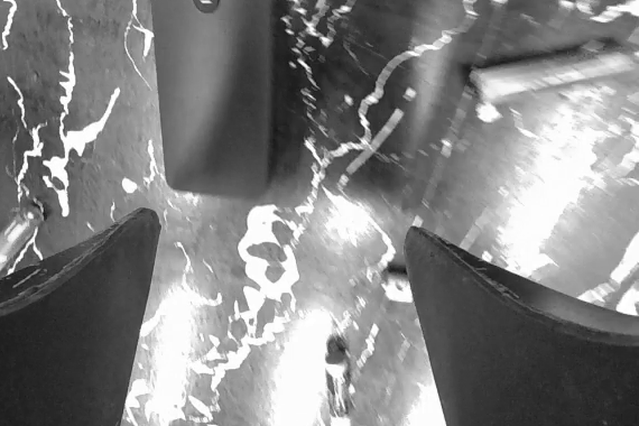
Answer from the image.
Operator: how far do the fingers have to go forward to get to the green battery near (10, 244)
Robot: 2.0cm
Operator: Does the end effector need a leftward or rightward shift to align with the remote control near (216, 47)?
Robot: left
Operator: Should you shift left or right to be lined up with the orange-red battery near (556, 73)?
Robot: right
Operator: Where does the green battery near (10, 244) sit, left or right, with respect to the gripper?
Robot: left
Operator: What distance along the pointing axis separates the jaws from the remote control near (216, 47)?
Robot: 4.1cm
